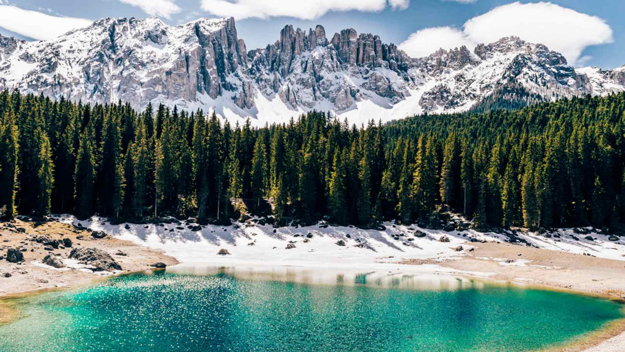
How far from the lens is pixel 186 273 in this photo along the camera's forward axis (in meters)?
54.1

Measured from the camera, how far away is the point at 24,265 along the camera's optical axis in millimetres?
46750

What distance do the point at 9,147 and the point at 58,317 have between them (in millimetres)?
57607

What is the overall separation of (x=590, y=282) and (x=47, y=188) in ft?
291

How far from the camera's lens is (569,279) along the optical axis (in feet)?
174

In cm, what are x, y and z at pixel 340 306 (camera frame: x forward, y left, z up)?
(3931, -264, -1247)

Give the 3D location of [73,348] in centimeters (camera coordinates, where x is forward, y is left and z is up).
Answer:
(2612, 1521, -1094)

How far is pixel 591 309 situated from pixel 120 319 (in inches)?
1672

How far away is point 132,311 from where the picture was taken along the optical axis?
116 ft

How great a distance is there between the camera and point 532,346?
2861cm

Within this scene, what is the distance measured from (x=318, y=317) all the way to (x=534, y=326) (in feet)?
58.9

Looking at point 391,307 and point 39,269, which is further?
point 39,269

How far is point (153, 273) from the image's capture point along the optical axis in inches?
2106

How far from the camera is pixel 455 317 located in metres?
36.2

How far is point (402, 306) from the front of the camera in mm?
39531

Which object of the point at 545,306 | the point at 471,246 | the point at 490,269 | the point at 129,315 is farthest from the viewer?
the point at 471,246

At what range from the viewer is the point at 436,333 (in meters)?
31.5

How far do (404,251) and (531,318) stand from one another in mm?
37400

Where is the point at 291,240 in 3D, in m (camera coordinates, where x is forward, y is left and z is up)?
(79.00, 3.94, -12.43)

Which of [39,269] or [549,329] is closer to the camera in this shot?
[549,329]

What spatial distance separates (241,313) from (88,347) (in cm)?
1240

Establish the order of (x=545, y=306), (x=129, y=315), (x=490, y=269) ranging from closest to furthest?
(x=129, y=315) → (x=545, y=306) → (x=490, y=269)

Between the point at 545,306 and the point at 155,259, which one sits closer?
the point at 545,306
